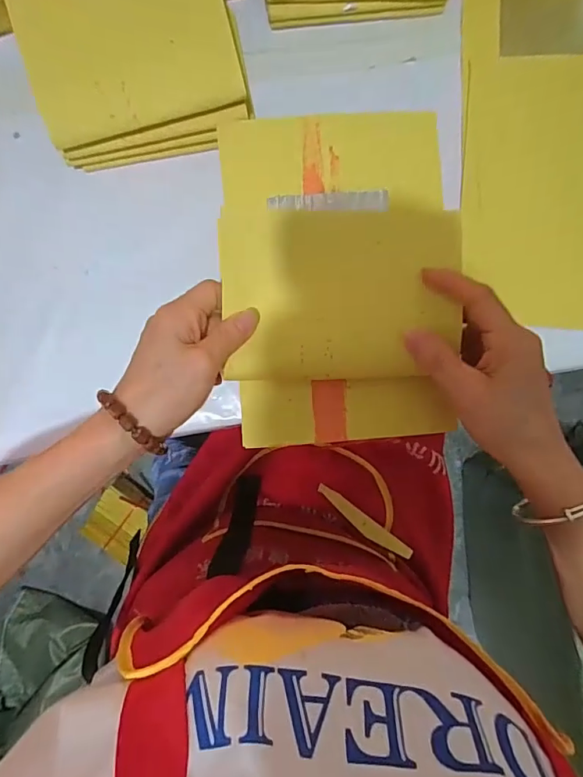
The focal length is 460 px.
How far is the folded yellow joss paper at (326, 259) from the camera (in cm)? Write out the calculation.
Edges: (339, 115), (339, 441)
Physical size ≈ 22.1 cm
Size in pixels = 441 - 115 = 326 px
Depth = focal length · physical size / size in pixels = 460 · 22.1 / 326 = 31.2 cm
